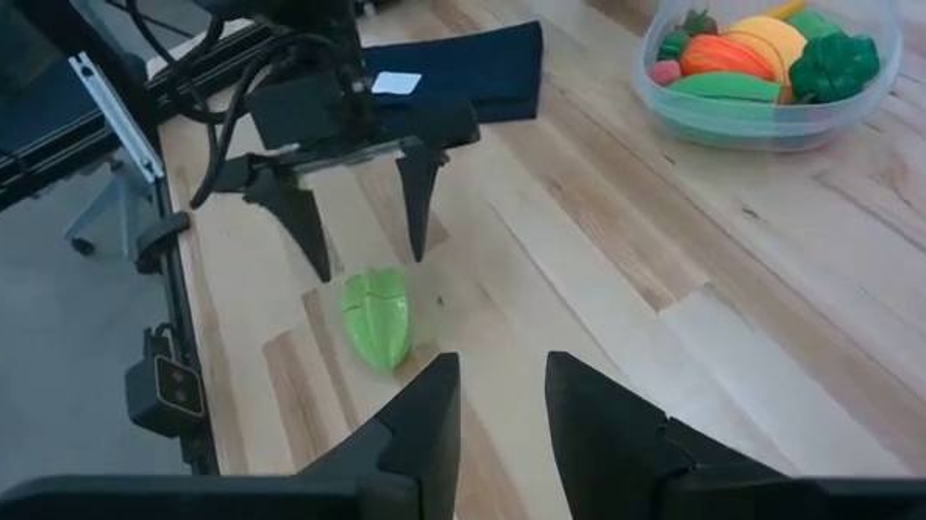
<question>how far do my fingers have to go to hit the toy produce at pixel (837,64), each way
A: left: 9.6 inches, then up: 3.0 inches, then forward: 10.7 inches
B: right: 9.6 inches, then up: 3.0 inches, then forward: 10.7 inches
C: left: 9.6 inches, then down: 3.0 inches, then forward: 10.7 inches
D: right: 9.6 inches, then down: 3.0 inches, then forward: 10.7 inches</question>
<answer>B: right: 9.6 inches, then up: 3.0 inches, then forward: 10.7 inches</answer>
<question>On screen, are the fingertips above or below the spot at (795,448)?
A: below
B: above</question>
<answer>B: above</answer>
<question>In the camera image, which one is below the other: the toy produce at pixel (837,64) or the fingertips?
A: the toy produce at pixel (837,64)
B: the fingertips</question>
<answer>B: the fingertips</answer>
